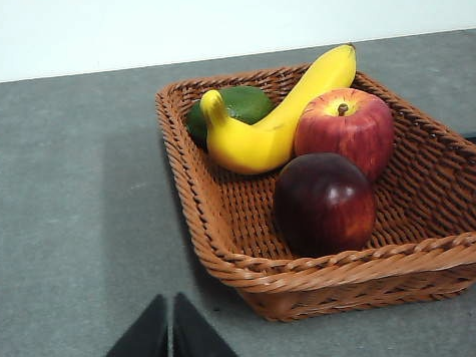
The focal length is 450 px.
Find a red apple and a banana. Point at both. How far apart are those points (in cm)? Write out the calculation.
Red apple: pixel (347, 122), depth ≈ 31.7 cm
Banana: pixel (245, 147), depth ≈ 34.2 cm
Gap across the image ≈ 6.8 cm
Depth gap = 34.2 - 31.7 = 2.5 cm
Total distance = √(gap across the image² + depth gap²) = √(6.8² + 2.5²) = 7.2 cm
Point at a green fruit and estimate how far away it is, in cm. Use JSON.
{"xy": [249, 104], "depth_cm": 40.5}
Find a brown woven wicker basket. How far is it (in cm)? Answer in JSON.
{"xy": [422, 255], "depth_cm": 21.4}
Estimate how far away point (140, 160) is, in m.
0.45
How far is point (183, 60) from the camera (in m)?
0.70
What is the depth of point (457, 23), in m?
0.73
